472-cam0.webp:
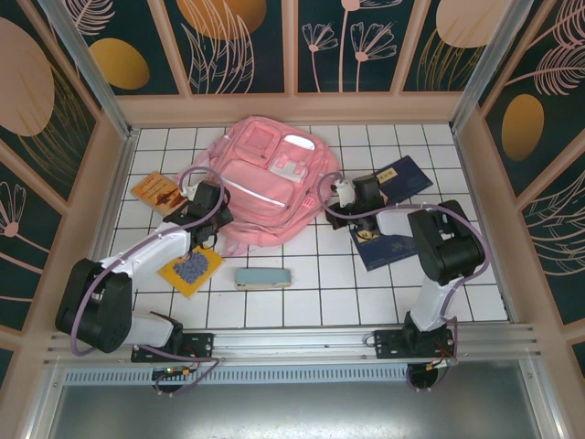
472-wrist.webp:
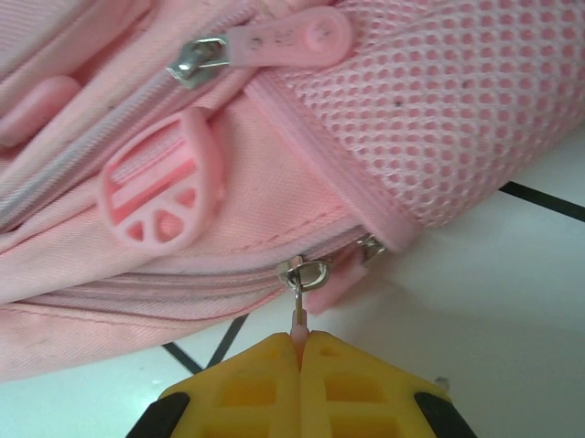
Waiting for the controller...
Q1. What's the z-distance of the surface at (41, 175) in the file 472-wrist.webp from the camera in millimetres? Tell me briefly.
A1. Around 100 millimeters.

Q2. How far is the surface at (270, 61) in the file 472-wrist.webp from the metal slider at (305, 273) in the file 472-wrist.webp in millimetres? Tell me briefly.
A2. Best guess: 56 millimeters.

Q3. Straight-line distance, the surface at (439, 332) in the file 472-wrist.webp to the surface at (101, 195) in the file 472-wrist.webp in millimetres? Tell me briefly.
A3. It's about 99 millimeters.

